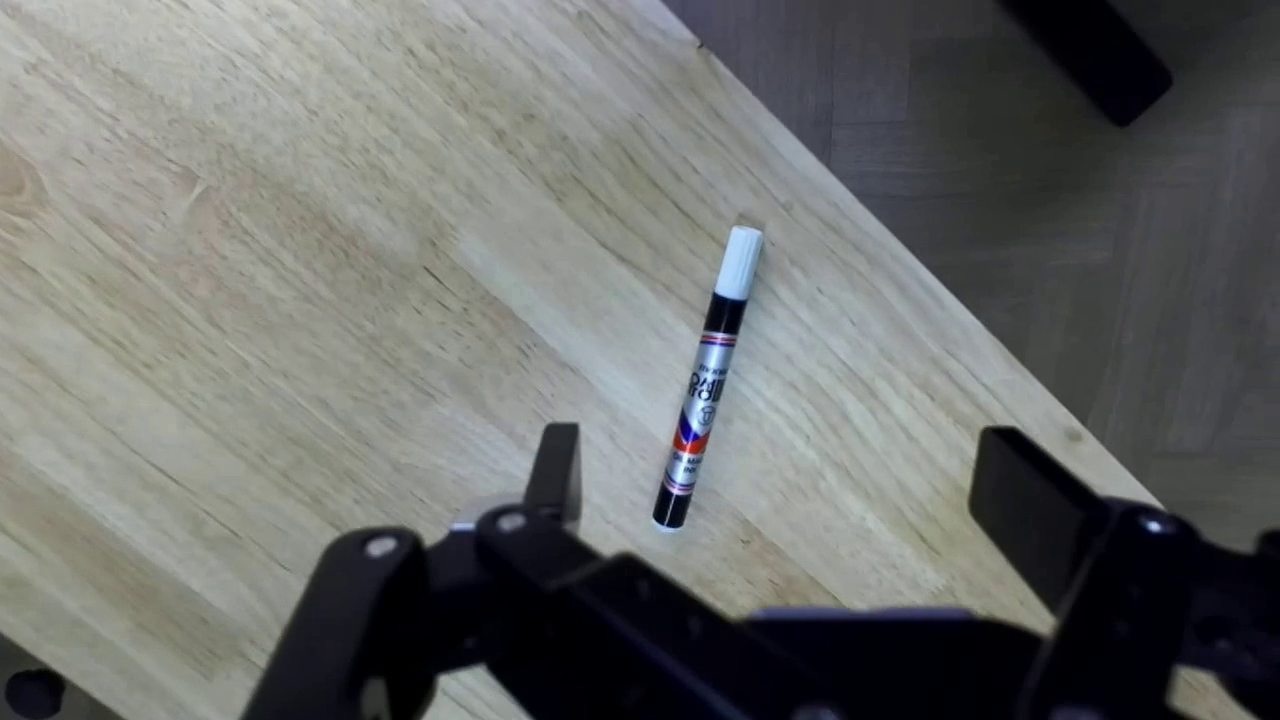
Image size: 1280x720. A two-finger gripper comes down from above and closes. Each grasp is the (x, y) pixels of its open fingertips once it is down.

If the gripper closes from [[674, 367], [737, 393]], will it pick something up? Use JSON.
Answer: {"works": true}

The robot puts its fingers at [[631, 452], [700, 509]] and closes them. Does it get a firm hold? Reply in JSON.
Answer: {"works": false, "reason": "off_balance"}

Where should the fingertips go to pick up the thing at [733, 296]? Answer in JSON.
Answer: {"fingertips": [[666, 373], [745, 393]]}

